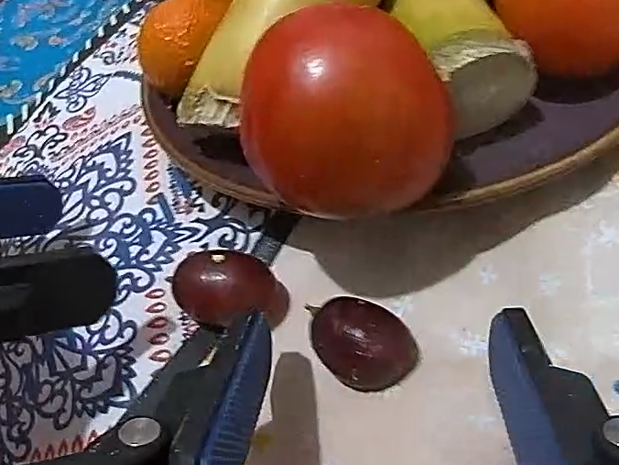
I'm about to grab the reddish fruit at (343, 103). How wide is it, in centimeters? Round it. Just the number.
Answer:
4
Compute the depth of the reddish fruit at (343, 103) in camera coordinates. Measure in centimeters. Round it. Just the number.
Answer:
10
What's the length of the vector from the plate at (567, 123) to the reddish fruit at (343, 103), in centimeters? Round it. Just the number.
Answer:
7
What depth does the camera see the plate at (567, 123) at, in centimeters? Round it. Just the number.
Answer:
15
